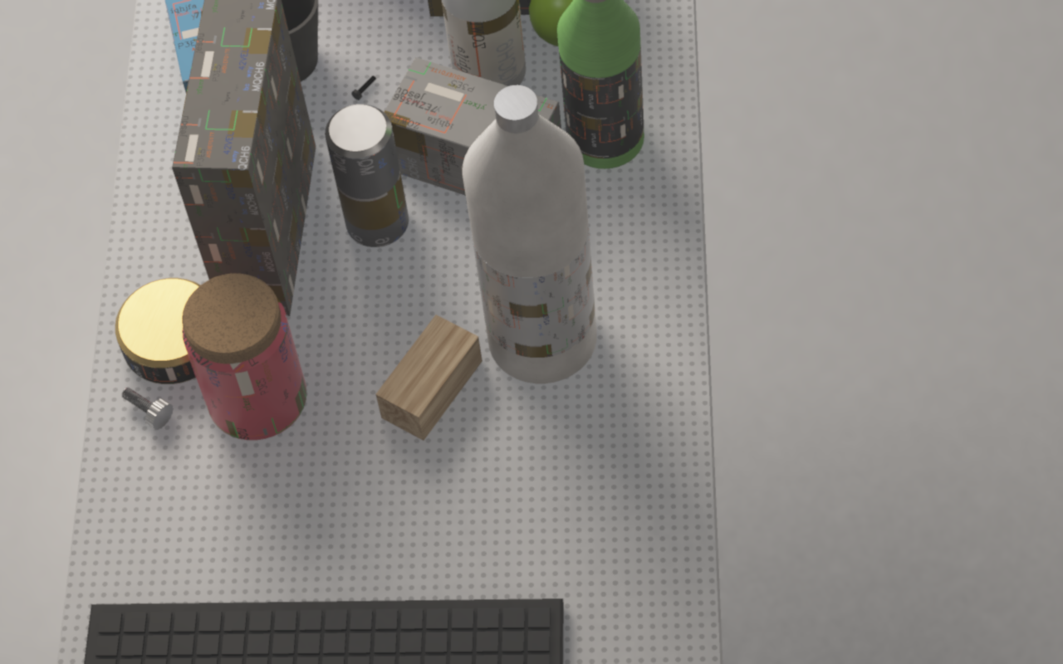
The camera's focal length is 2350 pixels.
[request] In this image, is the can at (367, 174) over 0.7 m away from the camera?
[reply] Yes
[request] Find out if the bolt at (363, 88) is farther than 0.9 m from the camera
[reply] Yes
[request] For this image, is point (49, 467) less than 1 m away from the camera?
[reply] No
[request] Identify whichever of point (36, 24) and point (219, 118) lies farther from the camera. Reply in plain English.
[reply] Point (36, 24) lies farther out.
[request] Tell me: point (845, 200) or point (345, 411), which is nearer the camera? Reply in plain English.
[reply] Point (345, 411) is in front.
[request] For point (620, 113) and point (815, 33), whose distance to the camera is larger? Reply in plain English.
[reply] Probably point (815, 33).
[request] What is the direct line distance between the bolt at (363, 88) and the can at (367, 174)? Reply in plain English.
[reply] Approximately 0.2 m.
